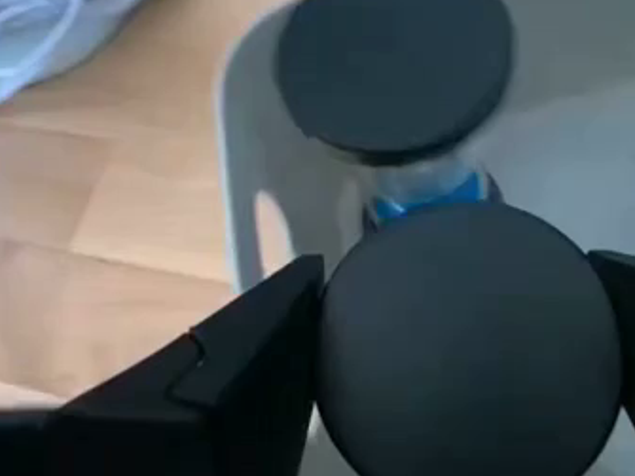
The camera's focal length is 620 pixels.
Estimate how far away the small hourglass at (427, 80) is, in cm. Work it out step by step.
True span ≈ 4.2 cm
Edges: (289, 111), (513, 61)
Span in the image = √((513 - 289)² + (111 - 61)²) = 230 px
Distance from the camera = focal length × true span / span in the image = 620 × 4.2 / 230 = 11.3 cm
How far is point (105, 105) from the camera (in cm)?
25.3
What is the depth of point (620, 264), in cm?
9.2
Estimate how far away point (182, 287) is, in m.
0.21
